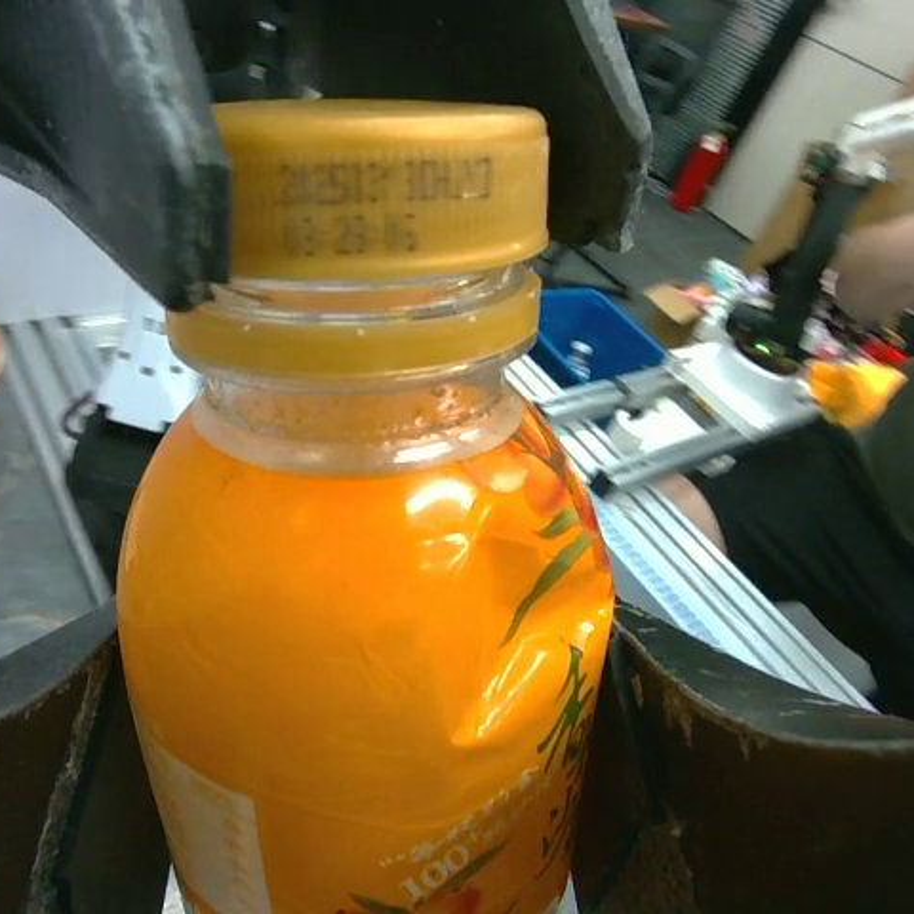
1. Plotting raw top-origin pixel (x, y) centers on a standard y-up chart, which point sits nearer the chart's bottom, the yellow cap seen at (355, 191) or the orange juice bottle seen at (366, 591)?
the yellow cap
2. A graduated filter darkens the photo progressively toward its bottom edge. Which of the orange juice bottle seen at (366, 591) or the yellow cap seen at (355, 191) gets darkened more?
the orange juice bottle
